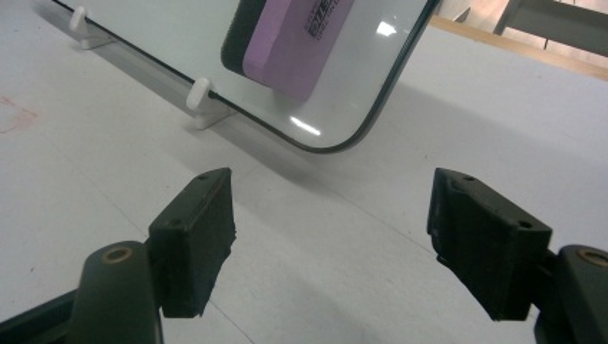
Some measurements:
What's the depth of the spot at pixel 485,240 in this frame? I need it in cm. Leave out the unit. 7.5
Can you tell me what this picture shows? A dark two-fingered gripper is open above a white surface, facing a glossy board with rounded corners that is propped on small white supports and has a purple and black eraser on it.
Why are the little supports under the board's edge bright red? They aren't red; they're white.
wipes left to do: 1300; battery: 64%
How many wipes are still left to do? 1300 wipes
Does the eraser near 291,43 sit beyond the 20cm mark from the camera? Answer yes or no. no
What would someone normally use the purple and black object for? Wiping marks off a whiteboard
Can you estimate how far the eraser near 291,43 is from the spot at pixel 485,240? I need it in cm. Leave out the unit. 11.4
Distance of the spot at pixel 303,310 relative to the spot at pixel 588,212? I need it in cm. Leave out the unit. 19.4
